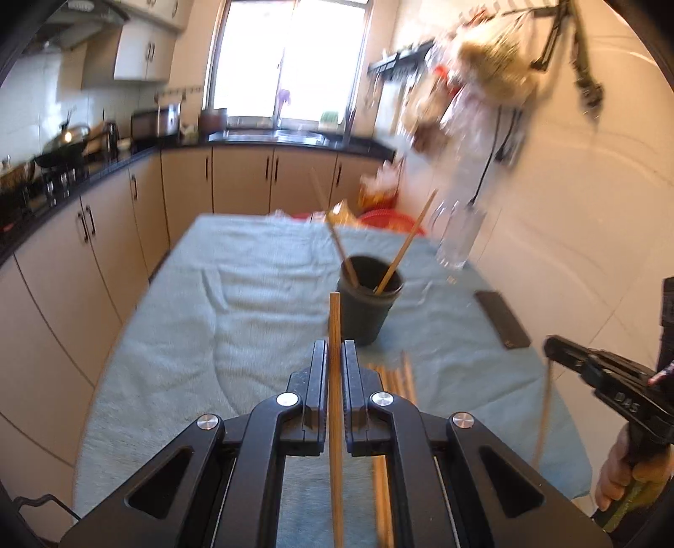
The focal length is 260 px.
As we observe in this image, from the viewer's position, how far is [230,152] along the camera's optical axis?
4.133 feet

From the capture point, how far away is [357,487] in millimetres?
193

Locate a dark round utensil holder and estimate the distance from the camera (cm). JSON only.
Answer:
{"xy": [368, 306], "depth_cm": 29.9}

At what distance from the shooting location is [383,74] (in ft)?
4.251

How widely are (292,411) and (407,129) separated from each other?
1.227 metres

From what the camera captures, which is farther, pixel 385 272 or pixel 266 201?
pixel 266 201

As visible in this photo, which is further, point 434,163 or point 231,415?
point 434,163

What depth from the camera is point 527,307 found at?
531 millimetres

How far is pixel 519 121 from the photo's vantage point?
493 millimetres

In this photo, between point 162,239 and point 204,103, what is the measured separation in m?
1.082

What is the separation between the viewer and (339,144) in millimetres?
1470

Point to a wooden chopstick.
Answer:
(336, 380)

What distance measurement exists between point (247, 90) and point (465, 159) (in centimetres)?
172.7

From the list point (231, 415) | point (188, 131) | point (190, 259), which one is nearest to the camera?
point (231, 415)

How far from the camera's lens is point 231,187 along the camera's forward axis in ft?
4.574

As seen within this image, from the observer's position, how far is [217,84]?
143.9 cm

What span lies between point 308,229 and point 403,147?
1.016 meters

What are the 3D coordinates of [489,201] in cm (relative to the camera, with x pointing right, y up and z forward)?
(47.9, 24.7, 67.6)

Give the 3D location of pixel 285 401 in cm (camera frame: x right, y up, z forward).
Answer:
(-1.5, -3.8, 7.4)
